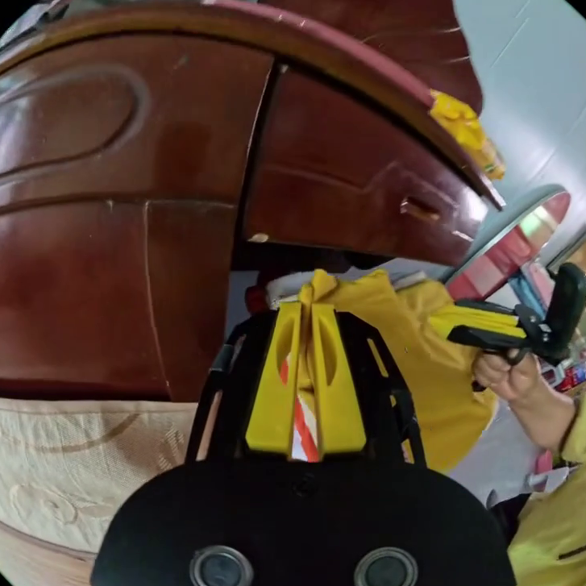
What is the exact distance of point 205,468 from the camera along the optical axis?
4.5cm

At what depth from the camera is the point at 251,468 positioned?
0.151ft

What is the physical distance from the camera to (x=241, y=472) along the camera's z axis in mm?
45

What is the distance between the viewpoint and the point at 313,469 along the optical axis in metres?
0.046

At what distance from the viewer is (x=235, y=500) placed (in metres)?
0.038

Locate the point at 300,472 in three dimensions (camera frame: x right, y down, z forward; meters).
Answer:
(0.001, 0.044, 0.045)

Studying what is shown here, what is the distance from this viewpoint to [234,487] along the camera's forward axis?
41 millimetres

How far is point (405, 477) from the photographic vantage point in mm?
41

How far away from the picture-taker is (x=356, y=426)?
0.203 feet

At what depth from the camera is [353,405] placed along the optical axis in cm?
6.8
